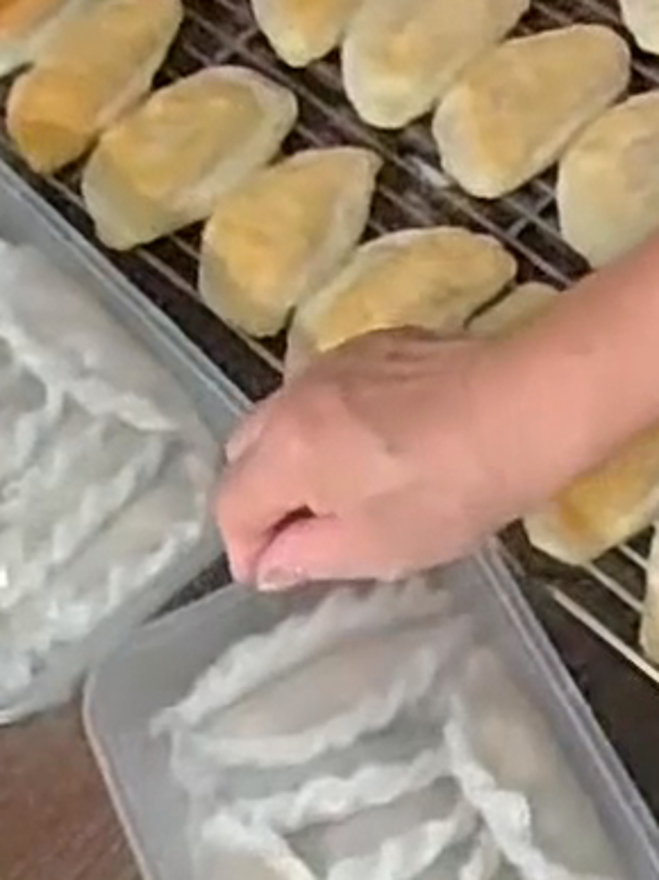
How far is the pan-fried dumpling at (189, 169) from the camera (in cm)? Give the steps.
Edges: (96, 236), (274, 81)
True size ~ 10.0 cm
Size in pixels = sqrt((274 - 96)**2 + (236 - 81)**2) = 236 px
Focal length ~ 1550 px
Distance = focal length * true size / size in pixels = 1550 * 10.0 / 236 = 65.7 cm
